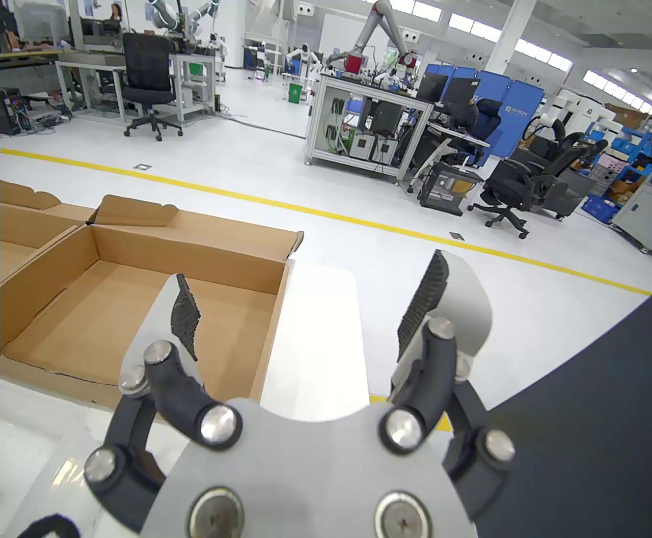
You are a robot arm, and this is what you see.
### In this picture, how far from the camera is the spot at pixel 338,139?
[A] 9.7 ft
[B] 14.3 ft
A

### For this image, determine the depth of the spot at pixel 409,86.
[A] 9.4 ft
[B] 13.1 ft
A

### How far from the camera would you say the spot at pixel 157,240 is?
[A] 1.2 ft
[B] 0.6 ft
A

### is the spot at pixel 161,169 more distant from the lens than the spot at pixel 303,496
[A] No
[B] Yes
B

